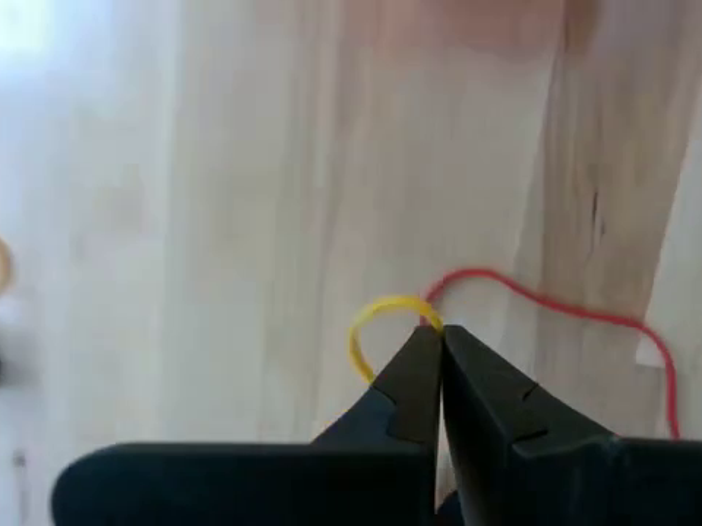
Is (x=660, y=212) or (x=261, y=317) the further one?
(x=261, y=317)

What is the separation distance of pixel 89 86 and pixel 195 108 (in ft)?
0.158

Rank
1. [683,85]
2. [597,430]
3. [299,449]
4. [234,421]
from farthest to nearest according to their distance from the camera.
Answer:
[234,421], [683,85], [597,430], [299,449]

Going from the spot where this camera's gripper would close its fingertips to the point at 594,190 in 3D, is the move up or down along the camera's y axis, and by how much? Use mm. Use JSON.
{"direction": "up", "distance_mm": 43}

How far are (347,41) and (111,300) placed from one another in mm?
143

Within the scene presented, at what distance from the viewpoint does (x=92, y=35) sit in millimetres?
195

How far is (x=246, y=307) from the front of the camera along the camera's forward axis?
19.1 centimetres

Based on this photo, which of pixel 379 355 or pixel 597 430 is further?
pixel 379 355

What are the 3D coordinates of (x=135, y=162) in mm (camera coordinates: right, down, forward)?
(-85, -40, 198)

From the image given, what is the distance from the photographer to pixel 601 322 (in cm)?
15.0

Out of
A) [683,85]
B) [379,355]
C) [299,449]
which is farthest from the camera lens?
[379,355]

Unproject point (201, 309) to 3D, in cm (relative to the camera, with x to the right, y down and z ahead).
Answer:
(-6.0, 1.9, 19.8)

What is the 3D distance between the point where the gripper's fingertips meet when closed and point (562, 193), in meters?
0.076

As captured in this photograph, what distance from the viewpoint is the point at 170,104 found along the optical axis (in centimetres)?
18.9

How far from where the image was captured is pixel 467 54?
15.2cm

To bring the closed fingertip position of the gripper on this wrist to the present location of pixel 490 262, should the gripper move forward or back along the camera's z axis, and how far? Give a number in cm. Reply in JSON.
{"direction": "forward", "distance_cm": 5.1}

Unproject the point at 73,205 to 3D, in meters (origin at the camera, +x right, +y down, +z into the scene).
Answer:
(-0.115, -0.024, 0.210)

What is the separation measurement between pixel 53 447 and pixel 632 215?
0.265 metres

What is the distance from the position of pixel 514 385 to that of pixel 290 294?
12.3 centimetres

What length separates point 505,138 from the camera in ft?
0.500

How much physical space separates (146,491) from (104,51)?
7.99 inches

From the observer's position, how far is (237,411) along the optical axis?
19.9 cm

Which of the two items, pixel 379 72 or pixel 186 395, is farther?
pixel 186 395

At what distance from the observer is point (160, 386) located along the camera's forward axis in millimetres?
210

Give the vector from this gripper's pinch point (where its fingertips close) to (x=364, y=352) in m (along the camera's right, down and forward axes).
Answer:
(-0.016, 0.014, 0.071)

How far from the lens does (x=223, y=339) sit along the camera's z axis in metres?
0.197

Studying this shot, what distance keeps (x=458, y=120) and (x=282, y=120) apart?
64mm
